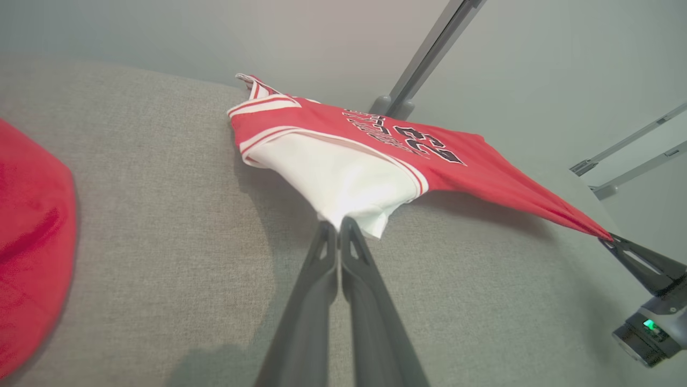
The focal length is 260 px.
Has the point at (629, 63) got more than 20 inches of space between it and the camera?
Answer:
Yes.
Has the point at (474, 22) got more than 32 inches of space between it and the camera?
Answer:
No.
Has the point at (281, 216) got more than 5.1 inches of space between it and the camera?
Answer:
Yes.
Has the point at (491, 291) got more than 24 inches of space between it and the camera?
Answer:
No.
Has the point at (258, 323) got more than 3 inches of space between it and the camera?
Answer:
Yes.
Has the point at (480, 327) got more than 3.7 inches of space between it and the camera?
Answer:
Yes.
